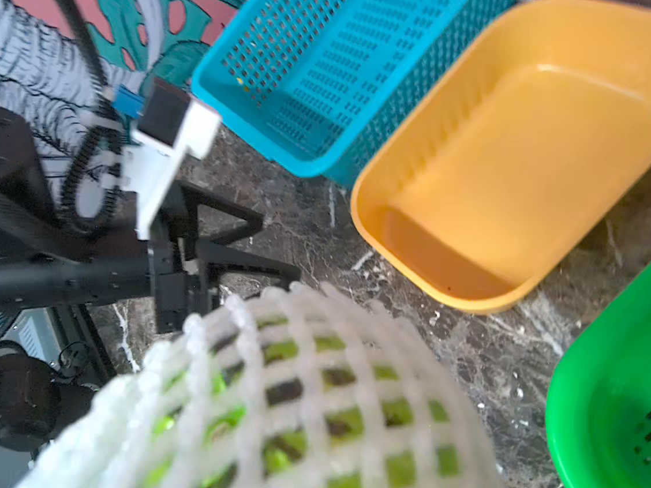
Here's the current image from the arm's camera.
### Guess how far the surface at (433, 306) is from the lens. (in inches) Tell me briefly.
14.3 inches, roughly.

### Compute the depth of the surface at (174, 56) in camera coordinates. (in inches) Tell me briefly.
Approximately 24.8 inches.

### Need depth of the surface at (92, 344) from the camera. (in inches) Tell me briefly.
The surface at (92, 344) sits about 20.1 inches away.

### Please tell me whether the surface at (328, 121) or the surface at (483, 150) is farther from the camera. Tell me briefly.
The surface at (328, 121) is the more distant one.

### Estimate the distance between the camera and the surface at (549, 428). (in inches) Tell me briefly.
Looks like 8.8 inches.

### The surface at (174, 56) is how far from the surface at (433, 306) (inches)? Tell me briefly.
That's roughly 22.1 inches.

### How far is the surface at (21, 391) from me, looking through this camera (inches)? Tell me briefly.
Roughly 14.6 inches from the viewpoint.

